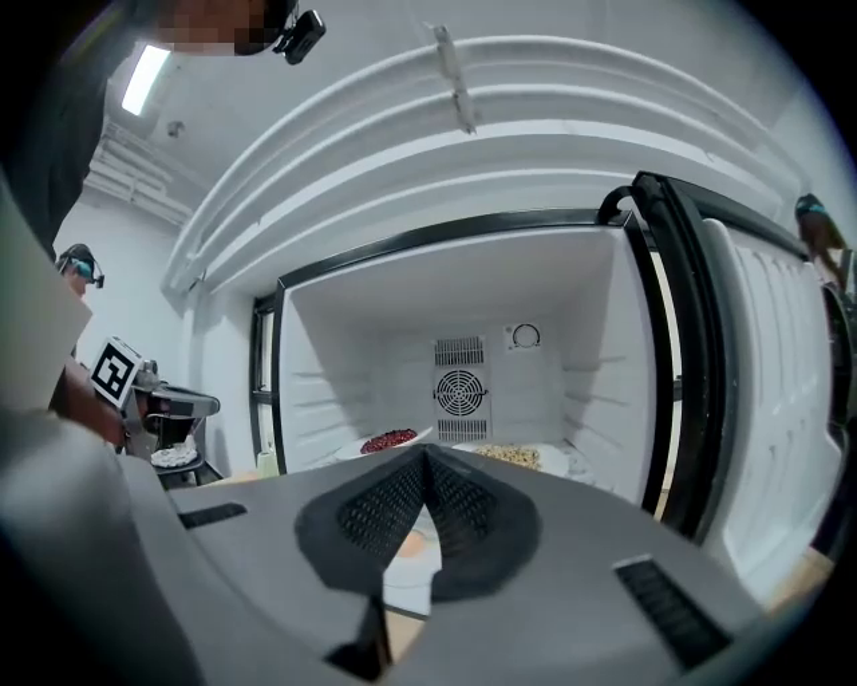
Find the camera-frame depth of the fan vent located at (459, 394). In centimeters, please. 35
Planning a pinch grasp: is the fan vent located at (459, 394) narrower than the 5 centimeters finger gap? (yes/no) no
